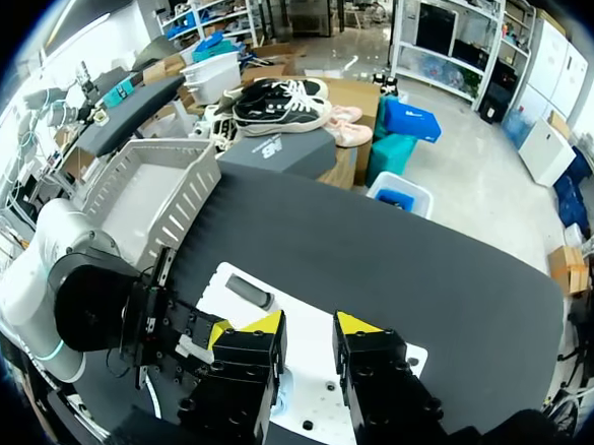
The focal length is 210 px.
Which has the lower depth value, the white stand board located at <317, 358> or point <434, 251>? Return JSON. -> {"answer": "white stand board located at <317, 358>"}
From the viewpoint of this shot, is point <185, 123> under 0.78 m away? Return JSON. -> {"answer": false}
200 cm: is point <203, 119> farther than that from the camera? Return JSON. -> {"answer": false}
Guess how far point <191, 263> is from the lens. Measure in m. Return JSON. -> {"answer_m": 0.300}
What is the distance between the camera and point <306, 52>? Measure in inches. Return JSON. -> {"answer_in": 112.5}
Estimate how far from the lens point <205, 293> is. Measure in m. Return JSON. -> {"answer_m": 0.265}
